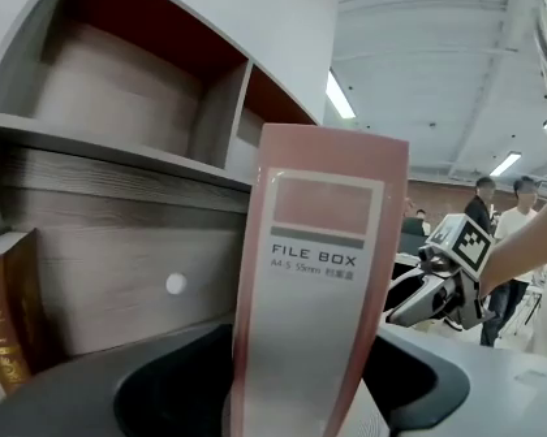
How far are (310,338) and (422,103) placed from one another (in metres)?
3.386

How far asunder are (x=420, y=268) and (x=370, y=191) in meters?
0.294

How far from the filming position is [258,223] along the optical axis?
0.077 meters

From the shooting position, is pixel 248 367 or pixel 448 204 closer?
pixel 248 367

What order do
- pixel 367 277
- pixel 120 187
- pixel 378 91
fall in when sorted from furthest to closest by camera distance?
1. pixel 378 91
2. pixel 120 187
3. pixel 367 277

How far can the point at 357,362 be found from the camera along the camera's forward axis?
0.071m

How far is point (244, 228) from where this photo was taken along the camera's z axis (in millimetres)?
530

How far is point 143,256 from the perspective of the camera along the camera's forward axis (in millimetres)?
332

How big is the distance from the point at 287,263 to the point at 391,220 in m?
0.044

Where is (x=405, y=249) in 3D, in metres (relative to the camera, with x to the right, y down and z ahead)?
(1.659, 0.370, 2.122)

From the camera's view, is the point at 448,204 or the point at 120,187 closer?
the point at 120,187

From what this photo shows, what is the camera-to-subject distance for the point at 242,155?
0.490m

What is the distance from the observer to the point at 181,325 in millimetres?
398

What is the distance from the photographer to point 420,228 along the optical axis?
2.140 meters

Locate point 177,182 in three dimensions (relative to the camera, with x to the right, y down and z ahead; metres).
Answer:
(-0.179, -0.068, 0.352)

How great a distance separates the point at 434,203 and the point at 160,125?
523.8cm

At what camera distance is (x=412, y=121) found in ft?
8.644

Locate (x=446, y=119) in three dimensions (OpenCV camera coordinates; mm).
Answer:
(2590, -1602, 2193)

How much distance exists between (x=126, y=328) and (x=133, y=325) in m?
0.014

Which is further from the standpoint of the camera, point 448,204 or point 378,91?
point 448,204

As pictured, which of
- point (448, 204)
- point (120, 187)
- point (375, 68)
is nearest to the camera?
point (120, 187)

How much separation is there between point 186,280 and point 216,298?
0.107 m

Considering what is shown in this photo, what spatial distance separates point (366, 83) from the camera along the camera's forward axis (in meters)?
2.189
